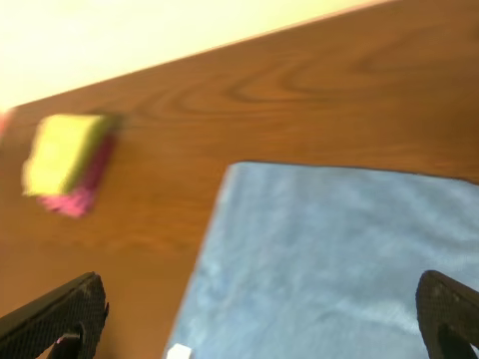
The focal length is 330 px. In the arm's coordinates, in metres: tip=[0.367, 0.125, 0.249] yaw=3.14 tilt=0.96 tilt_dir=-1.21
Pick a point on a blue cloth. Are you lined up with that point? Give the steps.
Blue cloth: at (329, 234)
Where the gripper would land, going straight down: (382, 320)
Error right in the image ≈ -0.041 m
Error up in the image ≈ 0.087 m
Image right, in the arm's axes = (cos(yaw), sin(yaw)) = (cos(3.14), sin(3.14)) = (-1.000, 0.002)
Image up, in the arm's axes = (-sin(yaw), cos(yaw)) = (-0.002, -1.000)
Move = error right × image right + error up × image up = -0.041 × (-1.000, 0.002) + 0.087 × (-0.002, -1.000) = (0.041, -0.087) m
Target = tip + move = (0.367, 0.125) + (0.041, -0.087) = (0.408, 0.038) m
Distance to move = √(0.041² + (-0.087)²) = 0.096 m
Lined up (within 0.02 m)? 0.096 ≥ 0.02, so no
